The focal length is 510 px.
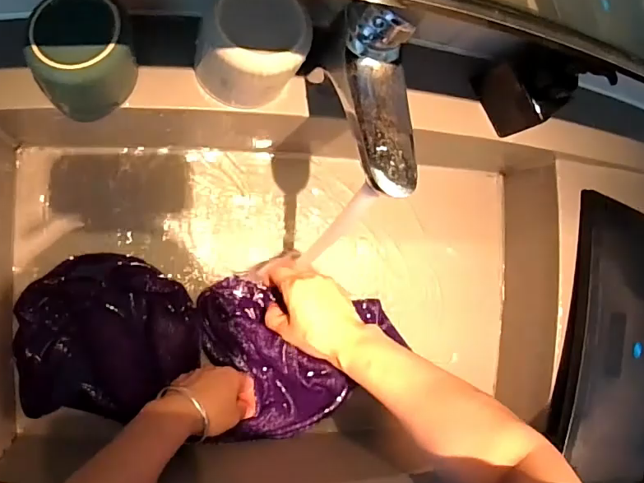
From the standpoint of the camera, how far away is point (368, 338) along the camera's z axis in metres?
0.470

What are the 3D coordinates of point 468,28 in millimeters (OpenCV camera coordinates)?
(159, -209, 467)

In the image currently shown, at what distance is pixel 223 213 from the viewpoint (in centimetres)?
53.5

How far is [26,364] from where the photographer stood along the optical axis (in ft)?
1.464

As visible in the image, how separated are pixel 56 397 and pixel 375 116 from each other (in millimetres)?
412

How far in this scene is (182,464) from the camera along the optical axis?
44.3 centimetres

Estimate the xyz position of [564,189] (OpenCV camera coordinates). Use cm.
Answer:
(29.4, -6.0, 55.3)

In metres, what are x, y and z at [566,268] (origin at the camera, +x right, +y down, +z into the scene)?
(0.292, 0.029, 0.547)

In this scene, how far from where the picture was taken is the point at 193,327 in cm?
51.6

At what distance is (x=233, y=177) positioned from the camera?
541mm

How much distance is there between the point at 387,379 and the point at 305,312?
0.105 meters

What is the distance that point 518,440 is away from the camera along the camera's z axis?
13.70 inches

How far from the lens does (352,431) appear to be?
1.834ft

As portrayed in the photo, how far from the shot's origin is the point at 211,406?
1.399 feet

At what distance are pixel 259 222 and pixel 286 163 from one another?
0.243 ft

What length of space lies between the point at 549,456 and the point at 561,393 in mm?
220
